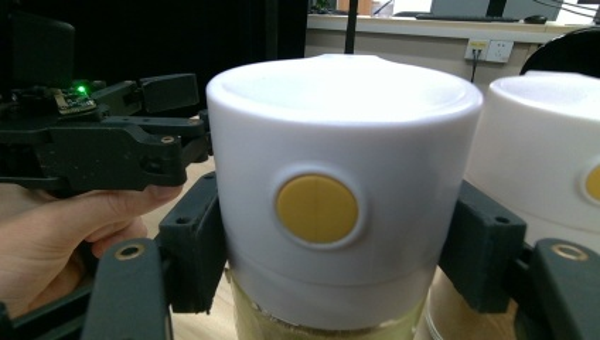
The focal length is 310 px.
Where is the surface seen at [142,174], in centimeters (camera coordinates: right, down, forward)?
(-6.8, 0.3, 13.3)

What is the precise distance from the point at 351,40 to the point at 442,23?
117.7 cm

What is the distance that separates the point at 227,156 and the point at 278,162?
13 mm

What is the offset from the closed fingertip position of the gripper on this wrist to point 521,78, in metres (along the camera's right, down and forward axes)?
(0.080, -0.042, 0.009)

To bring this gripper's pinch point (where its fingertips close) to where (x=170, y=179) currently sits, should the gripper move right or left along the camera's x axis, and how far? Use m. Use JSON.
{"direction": "left", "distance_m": 0.063}

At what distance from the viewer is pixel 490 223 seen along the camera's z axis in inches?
2.64

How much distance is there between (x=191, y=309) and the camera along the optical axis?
7.3cm

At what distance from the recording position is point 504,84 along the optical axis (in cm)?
11.4

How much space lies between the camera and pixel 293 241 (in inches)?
2.46

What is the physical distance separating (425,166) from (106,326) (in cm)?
5.9

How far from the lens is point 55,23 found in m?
0.132

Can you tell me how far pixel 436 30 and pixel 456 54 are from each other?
14.1 centimetres

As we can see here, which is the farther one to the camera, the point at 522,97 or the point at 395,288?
the point at 522,97

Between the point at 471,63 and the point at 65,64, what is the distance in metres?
1.565

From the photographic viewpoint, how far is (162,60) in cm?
128.2

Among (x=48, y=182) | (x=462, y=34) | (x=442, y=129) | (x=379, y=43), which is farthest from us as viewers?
(x=379, y=43)

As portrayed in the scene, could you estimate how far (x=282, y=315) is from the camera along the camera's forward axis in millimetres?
73

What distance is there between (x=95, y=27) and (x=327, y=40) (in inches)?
42.14

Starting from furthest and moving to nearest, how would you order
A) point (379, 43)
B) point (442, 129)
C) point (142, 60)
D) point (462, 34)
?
point (379, 43)
point (462, 34)
point (142, 60)
point (442, 129)

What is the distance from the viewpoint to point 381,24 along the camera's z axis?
1.479 meters

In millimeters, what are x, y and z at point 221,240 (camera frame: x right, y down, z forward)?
(-21, 19, 84)

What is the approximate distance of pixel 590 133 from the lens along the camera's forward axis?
0.082 m

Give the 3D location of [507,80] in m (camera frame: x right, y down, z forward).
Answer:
(0.082, -0.035, 0.120)

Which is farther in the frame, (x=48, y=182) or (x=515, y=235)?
(x=48, y=182)

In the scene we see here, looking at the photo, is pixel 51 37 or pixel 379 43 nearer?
pixel 51 37

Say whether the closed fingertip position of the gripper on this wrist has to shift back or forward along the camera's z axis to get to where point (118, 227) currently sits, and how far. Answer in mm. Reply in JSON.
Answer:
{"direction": "forward", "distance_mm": 55}

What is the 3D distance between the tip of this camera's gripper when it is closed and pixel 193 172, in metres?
0.274
